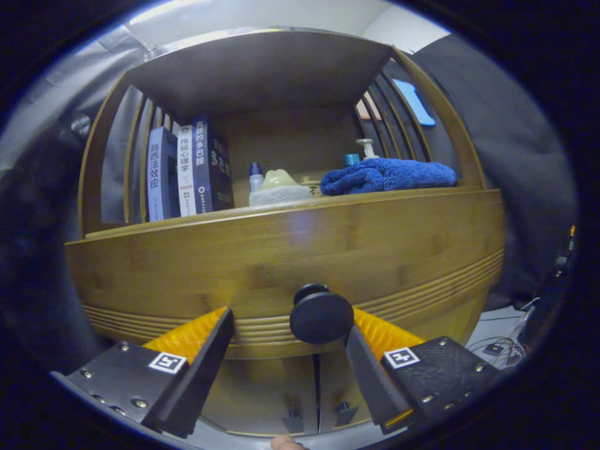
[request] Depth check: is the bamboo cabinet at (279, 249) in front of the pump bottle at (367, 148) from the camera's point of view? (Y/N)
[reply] Y
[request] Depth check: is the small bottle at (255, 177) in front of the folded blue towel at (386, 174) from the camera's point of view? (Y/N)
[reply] N
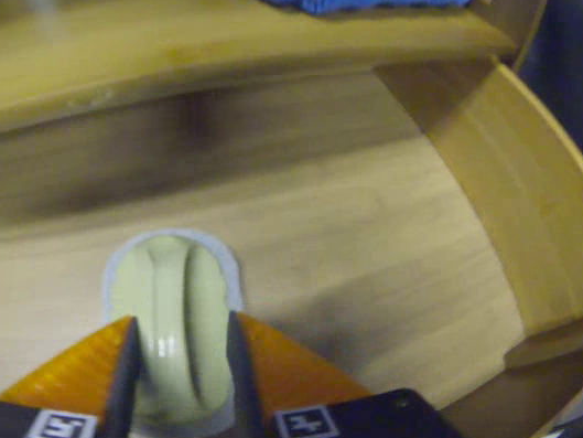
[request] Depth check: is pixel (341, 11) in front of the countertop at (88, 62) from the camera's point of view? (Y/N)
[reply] N
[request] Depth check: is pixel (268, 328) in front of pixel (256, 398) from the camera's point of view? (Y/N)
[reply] N
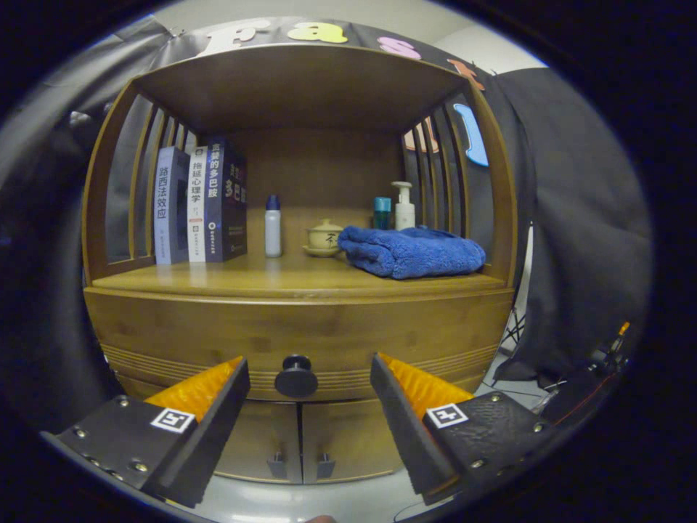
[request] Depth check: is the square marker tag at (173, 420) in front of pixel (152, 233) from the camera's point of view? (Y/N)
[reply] Y
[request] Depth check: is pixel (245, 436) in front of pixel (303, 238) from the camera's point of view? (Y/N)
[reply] Y
